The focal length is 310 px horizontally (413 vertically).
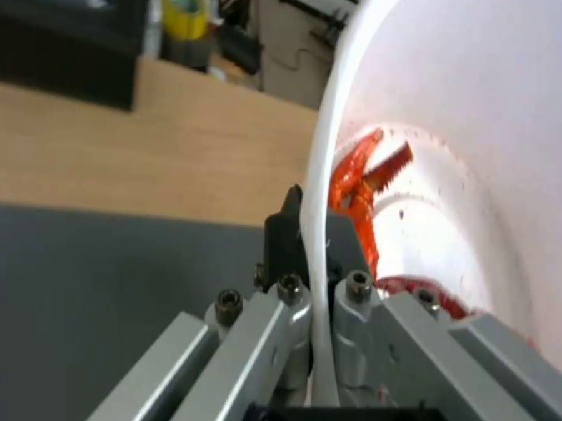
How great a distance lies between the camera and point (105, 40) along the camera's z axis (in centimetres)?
39.6

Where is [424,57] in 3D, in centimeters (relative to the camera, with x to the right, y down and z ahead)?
(9.0, -7.2, 19.0)

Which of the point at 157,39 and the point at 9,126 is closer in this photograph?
the point at 9,126

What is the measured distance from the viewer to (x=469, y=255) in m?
0.219

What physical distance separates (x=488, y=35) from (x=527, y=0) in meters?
0.020

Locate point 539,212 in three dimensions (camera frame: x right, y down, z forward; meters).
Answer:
(0.176, 0.001, 0.208)

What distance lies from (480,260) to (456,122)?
0.250 feet

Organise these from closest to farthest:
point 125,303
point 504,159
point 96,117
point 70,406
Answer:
point 504,159
point 70,406
point 125,303
point 96,117

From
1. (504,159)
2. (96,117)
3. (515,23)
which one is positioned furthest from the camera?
(96,117)

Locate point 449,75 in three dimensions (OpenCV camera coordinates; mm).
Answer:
(111, -67, 201)

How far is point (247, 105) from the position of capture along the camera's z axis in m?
0.622

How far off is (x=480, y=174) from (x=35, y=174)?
1.560 feet

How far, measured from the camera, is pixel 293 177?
1.912 ft

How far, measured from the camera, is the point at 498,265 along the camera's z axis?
21.7 centimetres

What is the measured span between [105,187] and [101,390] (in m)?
0.196

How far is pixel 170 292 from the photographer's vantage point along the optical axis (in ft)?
1.258

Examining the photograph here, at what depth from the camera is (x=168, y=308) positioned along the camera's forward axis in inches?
14.69

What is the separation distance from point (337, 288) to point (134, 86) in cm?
44.3

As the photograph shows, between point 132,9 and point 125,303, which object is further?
point 132,9

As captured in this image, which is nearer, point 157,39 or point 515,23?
point 515,23

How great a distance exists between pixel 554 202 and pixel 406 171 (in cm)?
9.5

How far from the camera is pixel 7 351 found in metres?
0.286

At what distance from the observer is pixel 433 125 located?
0.723 ft
